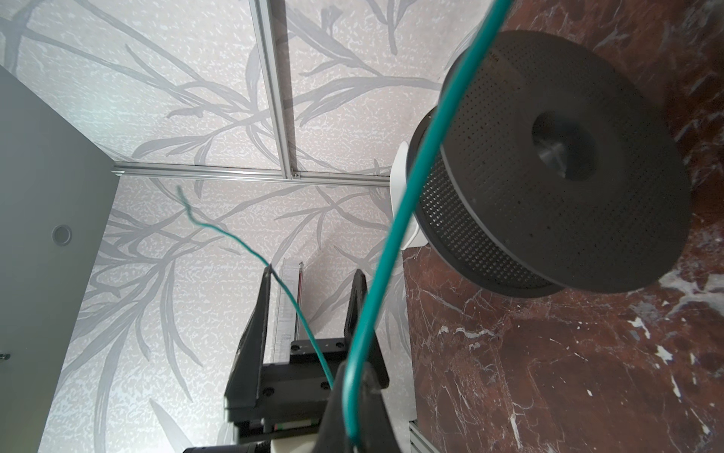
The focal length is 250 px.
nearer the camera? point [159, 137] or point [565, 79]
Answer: point [565, 79]
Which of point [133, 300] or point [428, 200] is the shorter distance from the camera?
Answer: point [428, 200]
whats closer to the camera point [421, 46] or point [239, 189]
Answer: point [421, 46]
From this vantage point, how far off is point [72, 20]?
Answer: 464 millimetres
